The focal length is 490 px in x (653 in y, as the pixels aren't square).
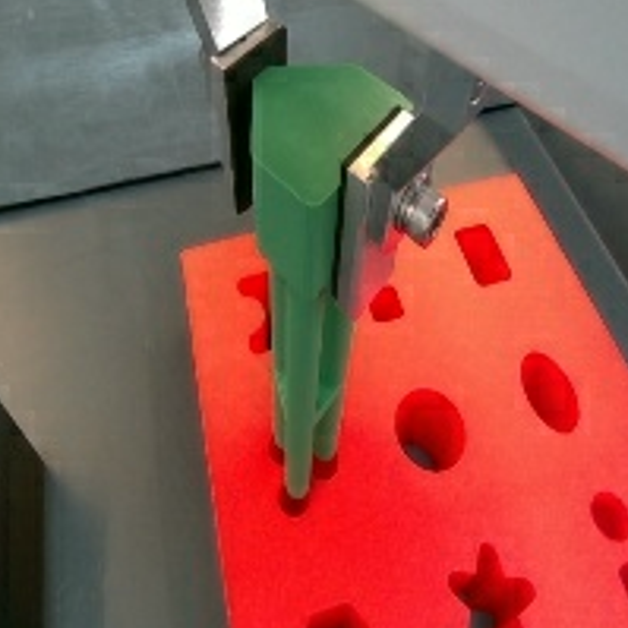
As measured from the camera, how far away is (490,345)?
0.277 metres

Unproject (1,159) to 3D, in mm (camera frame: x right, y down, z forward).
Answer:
(-242, -90, 365)

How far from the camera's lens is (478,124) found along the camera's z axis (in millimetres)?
439

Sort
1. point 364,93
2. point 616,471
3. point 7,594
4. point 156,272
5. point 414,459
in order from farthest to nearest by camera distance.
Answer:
1. point 156,272
2. point 414,459
3. point 616,471
4. point 7,594
5. point 364,93

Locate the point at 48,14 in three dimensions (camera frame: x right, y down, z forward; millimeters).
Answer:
(-203, -173, 366)

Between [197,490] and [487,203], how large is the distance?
226mm

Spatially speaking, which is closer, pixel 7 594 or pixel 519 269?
pixel 7 594

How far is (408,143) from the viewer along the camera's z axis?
0.110m

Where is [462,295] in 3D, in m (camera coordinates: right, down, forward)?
(0.085, -0.008, 0.292)

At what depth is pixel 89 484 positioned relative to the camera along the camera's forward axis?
0.276 metres

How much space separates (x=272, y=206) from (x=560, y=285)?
23.2cm

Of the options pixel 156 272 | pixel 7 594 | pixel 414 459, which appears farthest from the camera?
pixel 156 272

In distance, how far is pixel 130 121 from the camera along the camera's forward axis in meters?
0.381

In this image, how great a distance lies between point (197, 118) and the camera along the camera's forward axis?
0.391 meters

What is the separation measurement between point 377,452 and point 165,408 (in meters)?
0.137

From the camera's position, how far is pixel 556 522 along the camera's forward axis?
23.4cm

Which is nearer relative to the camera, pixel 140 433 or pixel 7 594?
pixel 7 594

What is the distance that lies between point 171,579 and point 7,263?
0.220m

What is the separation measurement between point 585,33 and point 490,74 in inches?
0.49

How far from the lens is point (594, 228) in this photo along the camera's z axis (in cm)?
39.0

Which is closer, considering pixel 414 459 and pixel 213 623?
pixel 213 623

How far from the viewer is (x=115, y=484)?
0.277 meters

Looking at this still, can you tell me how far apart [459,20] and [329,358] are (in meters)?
0.125
